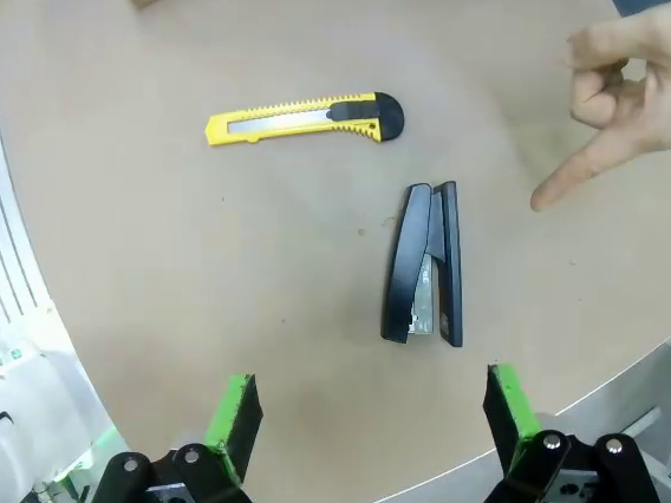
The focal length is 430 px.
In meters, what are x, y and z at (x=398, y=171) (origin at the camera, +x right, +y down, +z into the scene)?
(0.048, -0.061, 0.317)

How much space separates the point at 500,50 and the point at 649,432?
1.83m

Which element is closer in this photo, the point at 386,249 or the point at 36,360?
the point at 386,249

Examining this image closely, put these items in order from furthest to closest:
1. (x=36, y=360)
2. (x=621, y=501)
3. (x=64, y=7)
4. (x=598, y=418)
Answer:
(x=598, y=418)
(x=36, y=360)
(x=64, y=7)
(x=621, y=501)

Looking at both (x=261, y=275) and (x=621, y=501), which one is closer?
(x=621, y=501)

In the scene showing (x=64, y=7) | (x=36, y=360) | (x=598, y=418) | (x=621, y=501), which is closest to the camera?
(x=621, y=501)

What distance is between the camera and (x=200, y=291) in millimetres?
316

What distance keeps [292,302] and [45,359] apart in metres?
0.35

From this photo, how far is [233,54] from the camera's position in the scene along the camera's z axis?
12.06 inches

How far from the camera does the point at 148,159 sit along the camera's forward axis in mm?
308

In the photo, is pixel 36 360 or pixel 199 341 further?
pixel 36 360

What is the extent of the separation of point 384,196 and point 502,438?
0.23m

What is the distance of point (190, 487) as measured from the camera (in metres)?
0.08

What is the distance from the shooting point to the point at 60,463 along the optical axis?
14.25 inches

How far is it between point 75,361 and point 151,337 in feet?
0.71

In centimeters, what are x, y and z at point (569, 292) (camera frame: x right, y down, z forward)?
(20.3, 3.5, 33.0)

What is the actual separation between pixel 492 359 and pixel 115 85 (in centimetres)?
38.8

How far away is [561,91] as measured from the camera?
1.048 feet

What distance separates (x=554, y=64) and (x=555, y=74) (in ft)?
0.03

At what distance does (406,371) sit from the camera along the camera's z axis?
326mm

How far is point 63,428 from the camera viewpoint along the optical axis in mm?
385

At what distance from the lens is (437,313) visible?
31.9cm

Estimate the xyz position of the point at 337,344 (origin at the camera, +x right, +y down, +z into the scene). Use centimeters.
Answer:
(0.1, 7.1, 32.2)
